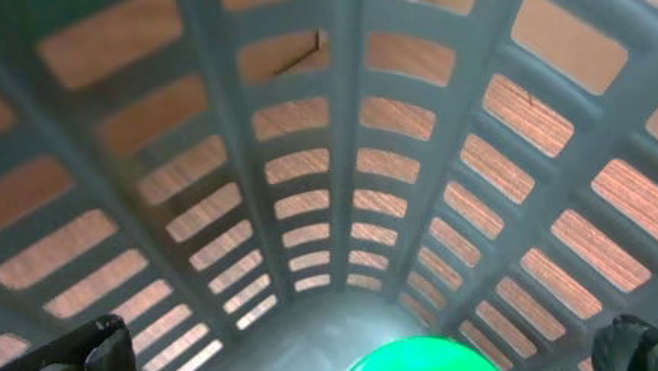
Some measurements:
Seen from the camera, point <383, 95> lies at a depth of 139 mm.
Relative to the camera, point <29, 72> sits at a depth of 92 mm.
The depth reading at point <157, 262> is 158 mm.
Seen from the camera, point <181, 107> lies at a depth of 121 mm.
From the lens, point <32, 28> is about 88 mm away.
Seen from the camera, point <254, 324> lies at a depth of 237 mm.
